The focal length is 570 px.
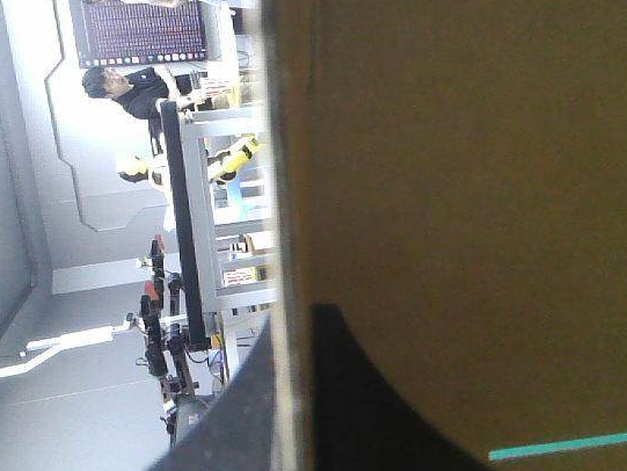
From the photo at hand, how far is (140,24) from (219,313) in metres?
2.955

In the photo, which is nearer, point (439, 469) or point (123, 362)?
point (439, 469)

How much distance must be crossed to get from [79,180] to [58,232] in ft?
1.550

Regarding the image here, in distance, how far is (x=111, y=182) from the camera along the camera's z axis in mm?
4567

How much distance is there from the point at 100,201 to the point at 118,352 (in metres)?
1.359

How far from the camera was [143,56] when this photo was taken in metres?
4.126

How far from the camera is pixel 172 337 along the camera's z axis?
1.890m

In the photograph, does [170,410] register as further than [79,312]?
No

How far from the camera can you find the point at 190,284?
1.781m

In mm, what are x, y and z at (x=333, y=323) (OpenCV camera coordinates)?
(4, 16, 108)

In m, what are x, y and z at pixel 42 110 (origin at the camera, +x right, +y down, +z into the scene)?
(-2.063, -0.950, 4.285)

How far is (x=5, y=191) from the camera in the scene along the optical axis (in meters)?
4.249

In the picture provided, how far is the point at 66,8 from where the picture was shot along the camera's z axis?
408.9 cm

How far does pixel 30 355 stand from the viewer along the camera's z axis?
2063 mm

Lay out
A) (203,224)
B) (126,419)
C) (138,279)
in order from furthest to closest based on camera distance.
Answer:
(138,279)
(126,419)
(203,224)

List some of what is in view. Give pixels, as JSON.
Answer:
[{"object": "board", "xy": [465, 180]}]

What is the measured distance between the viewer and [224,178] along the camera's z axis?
3566mm

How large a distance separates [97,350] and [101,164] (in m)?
1.500
